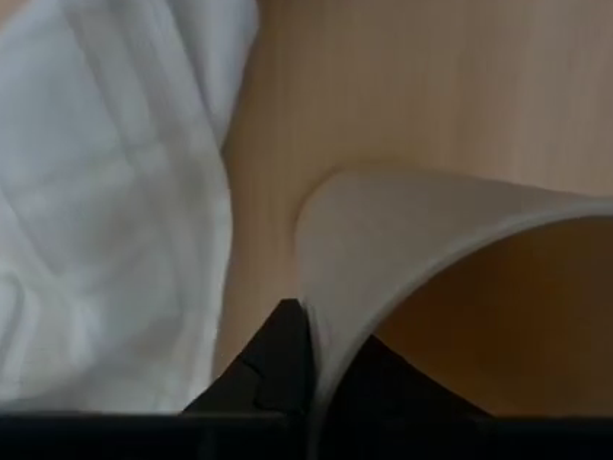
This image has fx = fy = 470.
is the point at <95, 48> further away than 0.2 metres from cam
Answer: No.
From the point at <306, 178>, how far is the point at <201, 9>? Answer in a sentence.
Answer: The distance of the point at <306, 178> from the point at <201, 9> is about 0.065 metres.
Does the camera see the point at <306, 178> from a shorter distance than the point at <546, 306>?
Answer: No.
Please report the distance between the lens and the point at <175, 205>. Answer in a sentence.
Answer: The estimated depth of the point at <175, 205> from the camera is 0.153 metres.
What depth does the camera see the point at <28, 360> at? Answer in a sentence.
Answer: By my estimate, the point at <28, 360> is 0.156 metres from the camera.
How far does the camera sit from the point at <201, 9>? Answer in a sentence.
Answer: The point at <201, 9> sits 0.134 metres from the camera.
